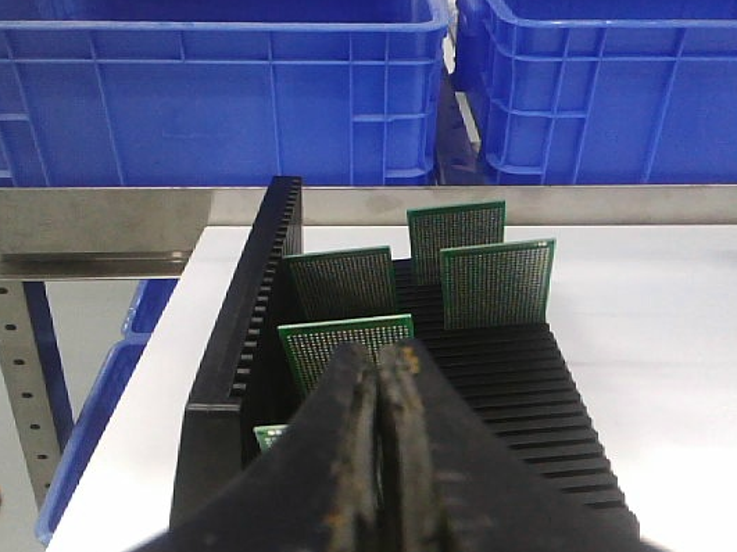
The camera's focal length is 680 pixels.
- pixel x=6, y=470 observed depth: 129.3cm.
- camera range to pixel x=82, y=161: 58.5cm.
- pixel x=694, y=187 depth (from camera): 60.6cm.
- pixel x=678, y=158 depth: 60.0cm.
